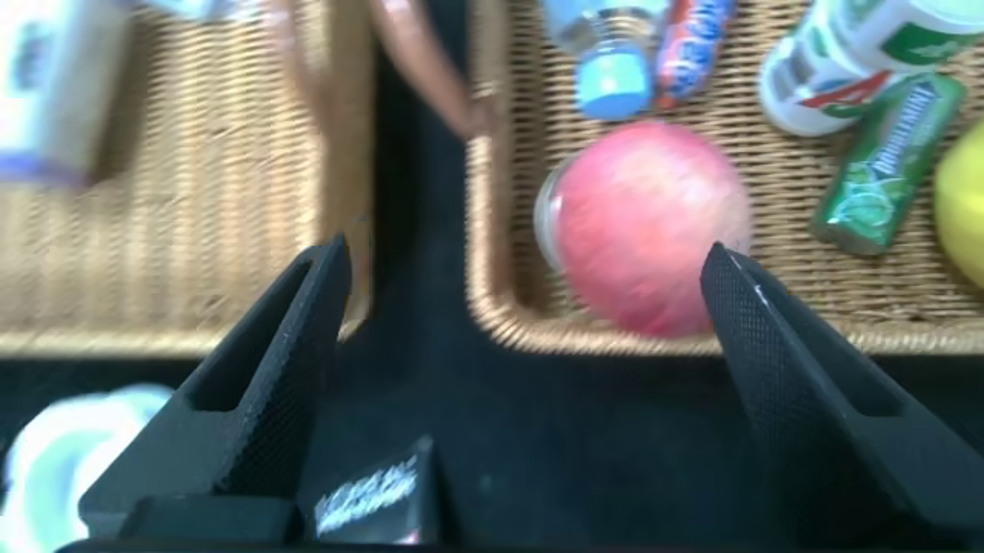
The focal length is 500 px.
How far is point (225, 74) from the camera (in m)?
0.292
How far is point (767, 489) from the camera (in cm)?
23.5
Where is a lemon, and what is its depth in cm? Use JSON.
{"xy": [960, 215], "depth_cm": 19.8}
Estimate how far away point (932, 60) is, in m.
0.168
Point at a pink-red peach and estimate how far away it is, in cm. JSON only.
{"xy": [646, 223], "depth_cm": 15.5}
